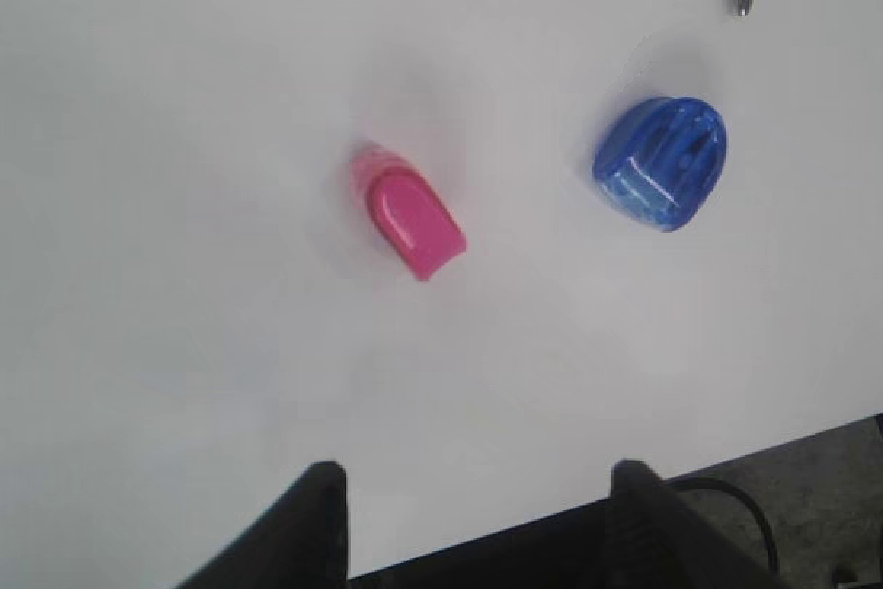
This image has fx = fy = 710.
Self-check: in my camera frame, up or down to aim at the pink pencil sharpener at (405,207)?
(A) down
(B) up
(B)

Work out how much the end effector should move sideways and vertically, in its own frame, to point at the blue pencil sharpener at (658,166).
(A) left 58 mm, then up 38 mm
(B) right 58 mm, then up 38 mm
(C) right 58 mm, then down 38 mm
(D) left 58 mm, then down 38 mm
(B)

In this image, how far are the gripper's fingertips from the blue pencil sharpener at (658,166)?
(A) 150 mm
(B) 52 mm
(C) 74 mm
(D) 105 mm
(A)

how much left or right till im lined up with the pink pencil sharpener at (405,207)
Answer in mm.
left 20 mm

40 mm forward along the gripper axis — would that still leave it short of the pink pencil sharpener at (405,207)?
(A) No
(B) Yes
(B)

